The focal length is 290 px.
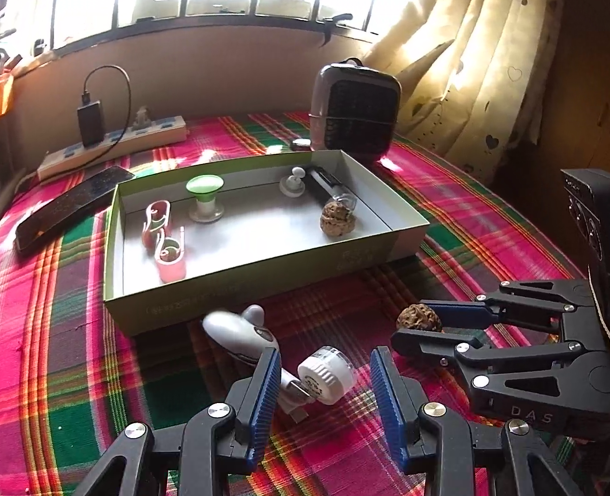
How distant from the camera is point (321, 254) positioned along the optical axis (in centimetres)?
18.6

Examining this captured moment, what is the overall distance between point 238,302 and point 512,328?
0.730ft

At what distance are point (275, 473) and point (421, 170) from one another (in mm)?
433

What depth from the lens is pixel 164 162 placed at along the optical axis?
1.098ft

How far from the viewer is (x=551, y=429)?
0.066m

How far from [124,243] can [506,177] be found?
1.146 metres

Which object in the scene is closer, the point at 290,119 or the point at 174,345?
the point at 174,345

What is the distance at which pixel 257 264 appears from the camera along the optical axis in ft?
0.538

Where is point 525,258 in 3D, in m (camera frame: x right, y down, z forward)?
(0.268, 0.005, 0.277)

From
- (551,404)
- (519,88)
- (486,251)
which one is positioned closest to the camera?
(551,404)

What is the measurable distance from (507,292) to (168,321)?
224 millimetres

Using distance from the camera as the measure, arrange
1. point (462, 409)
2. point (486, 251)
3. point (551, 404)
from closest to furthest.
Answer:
point (551, 404)
point (462, 409)
point (486, 251)

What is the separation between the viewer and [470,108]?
2.115 feet

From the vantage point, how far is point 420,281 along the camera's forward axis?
221 mm

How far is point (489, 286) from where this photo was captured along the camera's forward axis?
228 mm

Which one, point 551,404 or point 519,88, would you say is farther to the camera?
point 519,88

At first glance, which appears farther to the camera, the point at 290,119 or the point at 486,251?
the point at 290,119

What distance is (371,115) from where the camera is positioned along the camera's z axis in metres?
0.339

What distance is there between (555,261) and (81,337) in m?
0.525

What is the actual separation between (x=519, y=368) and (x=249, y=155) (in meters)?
0.367

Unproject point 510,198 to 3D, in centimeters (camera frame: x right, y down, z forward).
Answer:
(76.2, -21.2, 87.3)

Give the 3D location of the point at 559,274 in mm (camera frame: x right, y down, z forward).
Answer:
(333, 24, 267)

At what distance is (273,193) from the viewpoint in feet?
0.944
